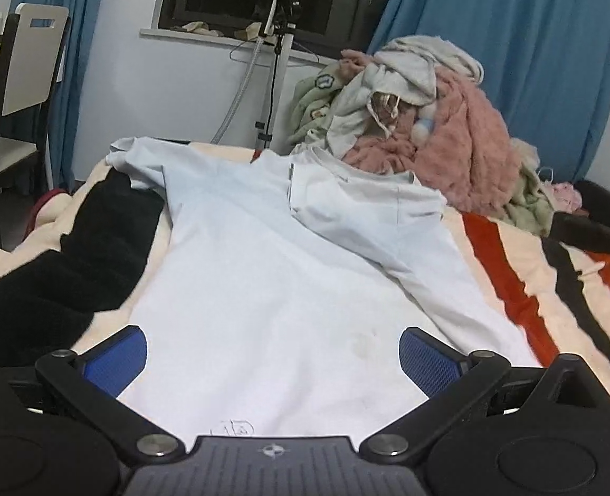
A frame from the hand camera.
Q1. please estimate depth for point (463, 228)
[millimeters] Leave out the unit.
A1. 692

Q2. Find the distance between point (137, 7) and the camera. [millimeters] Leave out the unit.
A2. 1457

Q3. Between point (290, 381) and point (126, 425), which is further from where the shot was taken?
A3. point (290, 381)

